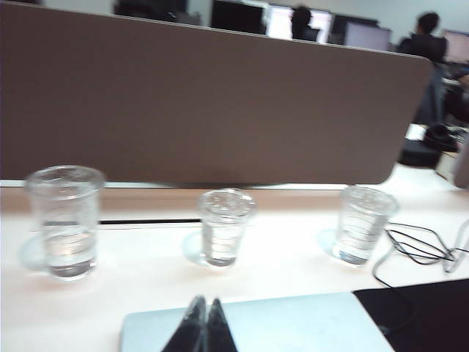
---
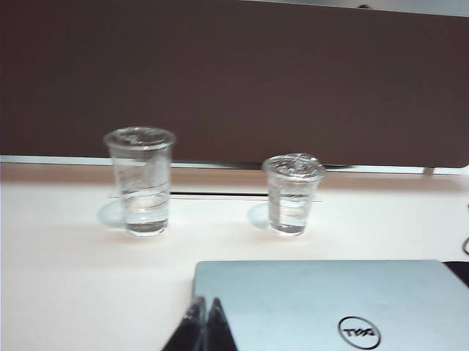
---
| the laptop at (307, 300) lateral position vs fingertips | right: 3.2 in |
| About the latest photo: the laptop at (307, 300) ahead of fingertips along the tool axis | 7.6 in |
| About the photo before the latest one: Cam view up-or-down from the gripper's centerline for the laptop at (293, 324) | down |
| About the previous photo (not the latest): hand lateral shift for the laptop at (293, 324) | right: 3.0 in |
